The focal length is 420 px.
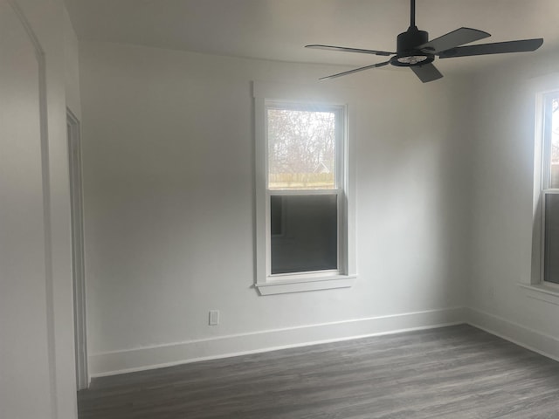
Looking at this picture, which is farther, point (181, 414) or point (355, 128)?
point (355, 128)

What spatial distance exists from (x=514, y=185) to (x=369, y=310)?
1.81m

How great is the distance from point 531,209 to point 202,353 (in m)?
3.18

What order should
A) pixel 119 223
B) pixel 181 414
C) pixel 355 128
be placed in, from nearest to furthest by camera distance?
pixel 181 414
pixel 119 223
pixel 355 128

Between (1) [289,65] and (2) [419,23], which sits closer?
(2) [419,23]

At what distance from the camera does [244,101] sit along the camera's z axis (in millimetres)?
3627

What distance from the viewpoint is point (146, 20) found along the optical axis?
9.14 ft

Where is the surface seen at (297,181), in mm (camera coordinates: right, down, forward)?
(168, -266, 3912)

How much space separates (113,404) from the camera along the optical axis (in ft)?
9.45

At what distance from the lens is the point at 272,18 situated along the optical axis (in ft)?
9.05

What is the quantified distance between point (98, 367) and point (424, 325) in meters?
3.11

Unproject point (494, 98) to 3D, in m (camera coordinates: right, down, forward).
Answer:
(2.11, -1.09, 4.11)

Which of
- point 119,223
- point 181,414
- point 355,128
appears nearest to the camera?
point 181,414

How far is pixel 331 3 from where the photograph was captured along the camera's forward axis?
99.1 inches

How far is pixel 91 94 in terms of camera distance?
319cm

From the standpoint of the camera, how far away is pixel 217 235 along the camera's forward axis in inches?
142

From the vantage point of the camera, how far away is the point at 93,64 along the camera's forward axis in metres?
3.19

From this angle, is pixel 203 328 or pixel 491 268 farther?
pixel 491 268

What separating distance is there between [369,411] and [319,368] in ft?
2.27

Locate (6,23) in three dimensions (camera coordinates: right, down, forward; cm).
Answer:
(-47, -32, 73)

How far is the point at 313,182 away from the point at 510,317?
7.55 feet

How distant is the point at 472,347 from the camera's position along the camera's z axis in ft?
12.6

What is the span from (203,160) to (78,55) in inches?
47.3
